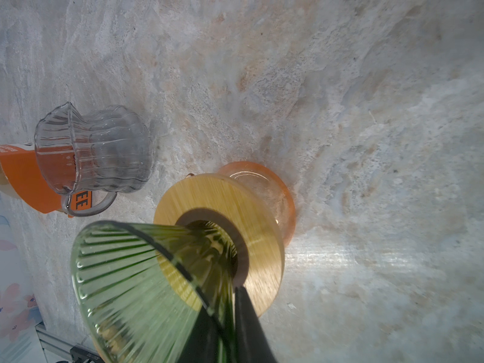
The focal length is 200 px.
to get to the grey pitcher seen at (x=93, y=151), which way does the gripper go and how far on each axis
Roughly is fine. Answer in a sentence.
Travel 5 inches to the left, 1 inch up and 5 inches forward.
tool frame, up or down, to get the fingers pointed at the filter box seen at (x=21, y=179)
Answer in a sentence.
In the end effector's frame, pointing straight at the filter box seen at (x=21, y=179) requires the gripper to move down.
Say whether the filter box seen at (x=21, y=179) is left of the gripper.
Yep.
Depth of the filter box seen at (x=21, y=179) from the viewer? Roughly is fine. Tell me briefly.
10 inches or so.
